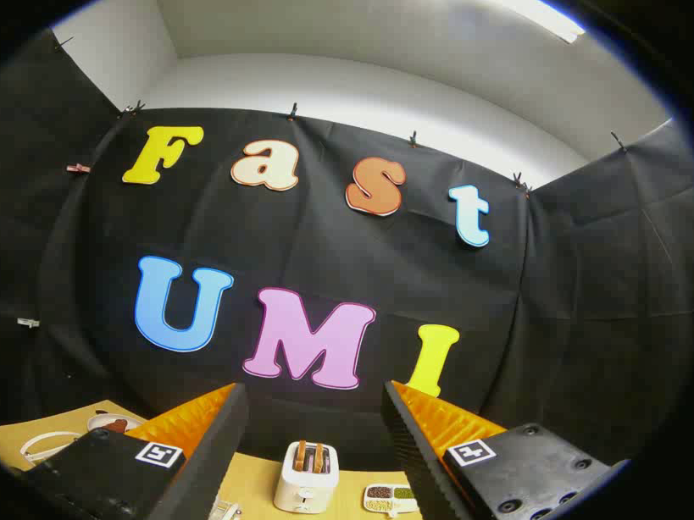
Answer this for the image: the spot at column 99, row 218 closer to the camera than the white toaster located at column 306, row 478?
no
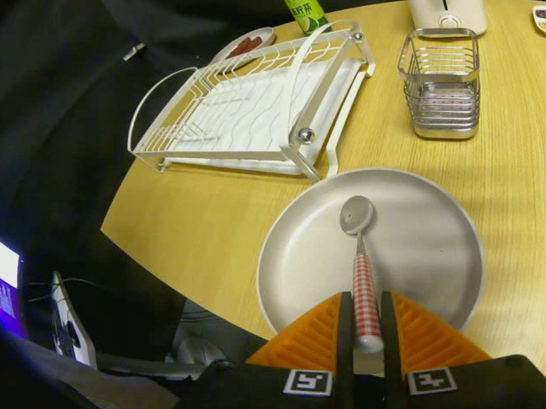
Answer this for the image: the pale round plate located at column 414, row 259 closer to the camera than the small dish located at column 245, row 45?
yes
